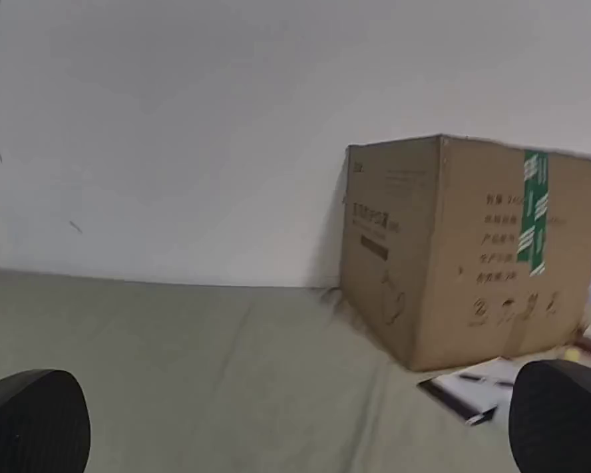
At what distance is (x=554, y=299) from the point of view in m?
0.791

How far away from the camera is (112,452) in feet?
1.446

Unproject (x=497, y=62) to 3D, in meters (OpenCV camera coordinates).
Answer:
(0.836, -0.693, 1.298)

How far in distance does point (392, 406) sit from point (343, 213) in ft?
2.542

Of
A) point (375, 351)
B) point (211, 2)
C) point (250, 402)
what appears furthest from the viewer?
point (211, 2)

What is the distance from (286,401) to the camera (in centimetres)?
63.3

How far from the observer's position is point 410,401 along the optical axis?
643mm

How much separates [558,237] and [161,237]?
1153mm

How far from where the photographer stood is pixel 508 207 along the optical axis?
2.364ft

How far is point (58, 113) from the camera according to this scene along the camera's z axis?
42.18 inches

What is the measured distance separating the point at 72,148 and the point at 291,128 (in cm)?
74.5

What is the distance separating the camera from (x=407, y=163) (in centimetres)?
81.7

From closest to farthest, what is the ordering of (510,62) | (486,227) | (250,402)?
(250,402), (486,227), (510,62)

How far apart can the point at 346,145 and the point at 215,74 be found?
0.504 m

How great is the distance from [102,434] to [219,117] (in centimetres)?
97.8

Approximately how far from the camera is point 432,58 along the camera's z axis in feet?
4.098

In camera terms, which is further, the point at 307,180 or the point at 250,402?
the point at 307,180

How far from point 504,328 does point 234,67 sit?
3.589 ft

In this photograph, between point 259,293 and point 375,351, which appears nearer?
point 375,351

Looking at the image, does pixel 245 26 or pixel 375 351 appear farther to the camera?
pixel 245 26

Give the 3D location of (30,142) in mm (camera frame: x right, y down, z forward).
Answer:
(-915, -299, 1069)

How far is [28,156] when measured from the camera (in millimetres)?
1077

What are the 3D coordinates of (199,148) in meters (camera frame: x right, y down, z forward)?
(-0.313, -0.283, 1.178)
